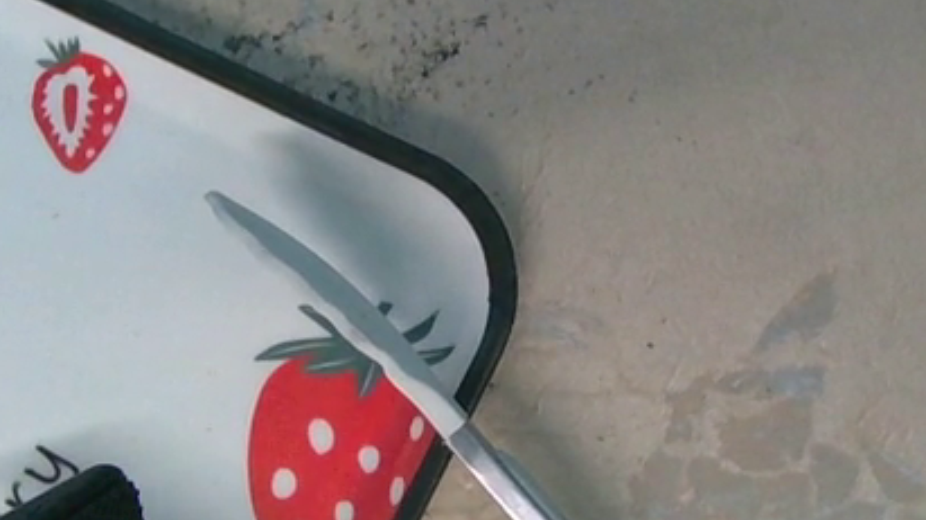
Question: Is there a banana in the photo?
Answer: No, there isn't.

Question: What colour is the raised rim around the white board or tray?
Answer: The rim is black.

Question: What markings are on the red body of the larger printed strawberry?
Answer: It is marked with white spots.

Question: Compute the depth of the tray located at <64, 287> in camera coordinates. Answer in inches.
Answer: Approximately 10.5 inches

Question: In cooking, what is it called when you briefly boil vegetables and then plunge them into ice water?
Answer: Blanching

